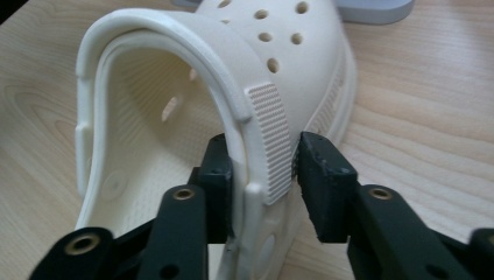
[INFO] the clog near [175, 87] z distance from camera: 16.0 cm
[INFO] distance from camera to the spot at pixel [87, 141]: 11.4 cm
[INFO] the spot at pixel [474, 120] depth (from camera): 14.1 cm
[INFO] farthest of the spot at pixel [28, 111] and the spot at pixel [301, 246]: the spot at pixel [28, 111]
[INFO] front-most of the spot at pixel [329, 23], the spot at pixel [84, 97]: the spot at pixel [84, 97]
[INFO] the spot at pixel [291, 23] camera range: 12.0 cm
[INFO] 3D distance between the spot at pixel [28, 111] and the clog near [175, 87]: 20.0 cm
